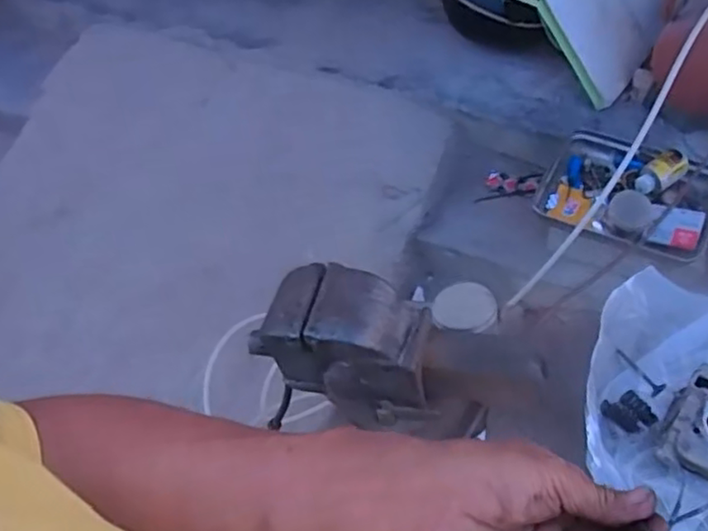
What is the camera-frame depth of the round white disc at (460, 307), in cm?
86.5
